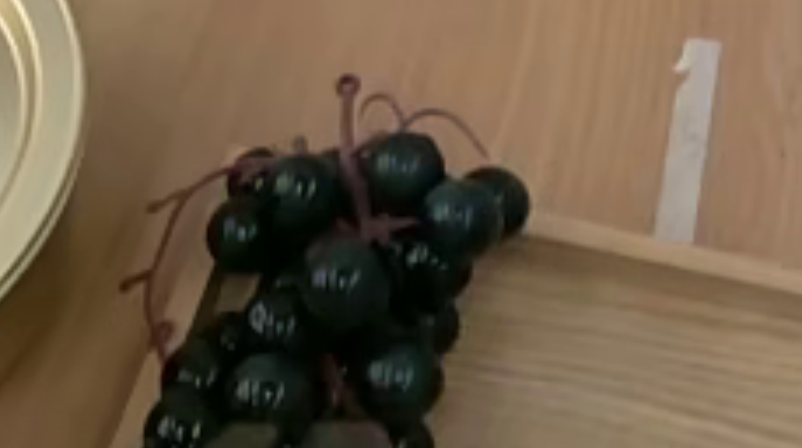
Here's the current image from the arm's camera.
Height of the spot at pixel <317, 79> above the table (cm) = 0.0
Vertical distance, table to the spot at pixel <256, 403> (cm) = 6.0
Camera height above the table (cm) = 35.3
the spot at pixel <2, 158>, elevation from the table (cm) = 7.0
